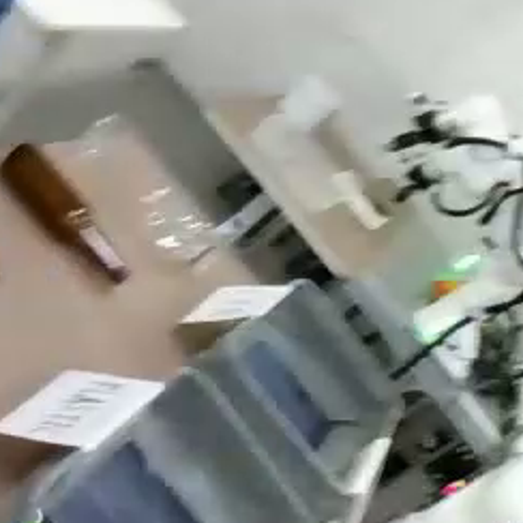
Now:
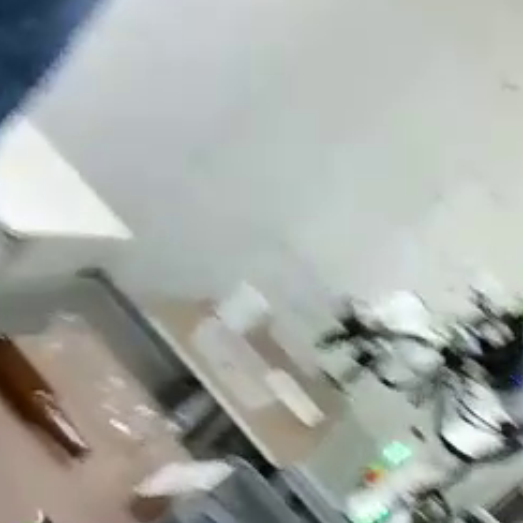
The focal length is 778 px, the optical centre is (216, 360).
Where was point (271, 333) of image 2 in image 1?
[338, 130]
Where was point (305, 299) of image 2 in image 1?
[375, 97]
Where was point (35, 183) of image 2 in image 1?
out of view
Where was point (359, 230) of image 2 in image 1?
[431, 25]
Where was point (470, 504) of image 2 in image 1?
out of view
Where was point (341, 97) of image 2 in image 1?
out of view
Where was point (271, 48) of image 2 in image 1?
out of view
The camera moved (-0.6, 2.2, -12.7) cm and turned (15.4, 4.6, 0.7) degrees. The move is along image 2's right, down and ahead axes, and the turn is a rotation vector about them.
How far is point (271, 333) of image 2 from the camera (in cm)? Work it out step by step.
Match in image 1: (338, 130)
Lens distortion: too large to triangulate
Depth ~ 268.4 cm
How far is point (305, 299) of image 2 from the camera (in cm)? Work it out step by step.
Match in image 1: (375, 97)
Lens distortion: too large to triangulate
Depth ~ 317.4 cm
